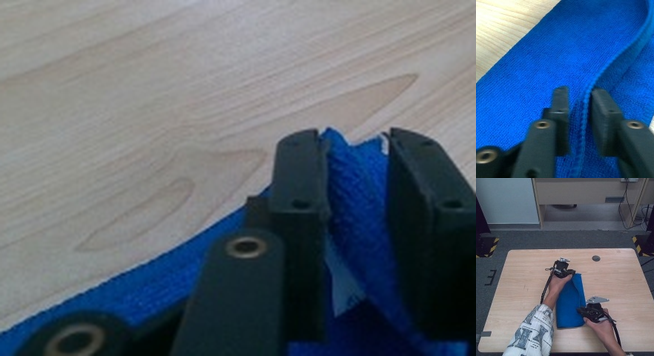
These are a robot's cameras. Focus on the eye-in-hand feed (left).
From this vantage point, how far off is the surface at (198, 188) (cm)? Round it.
15 centimeters

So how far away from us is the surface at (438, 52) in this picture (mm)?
189 millimeters

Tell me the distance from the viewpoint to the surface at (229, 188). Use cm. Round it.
15 centimeters

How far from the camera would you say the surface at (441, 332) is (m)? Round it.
0.08 meters

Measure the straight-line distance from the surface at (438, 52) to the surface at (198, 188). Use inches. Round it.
5 inches

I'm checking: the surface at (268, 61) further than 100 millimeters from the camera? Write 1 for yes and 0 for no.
1

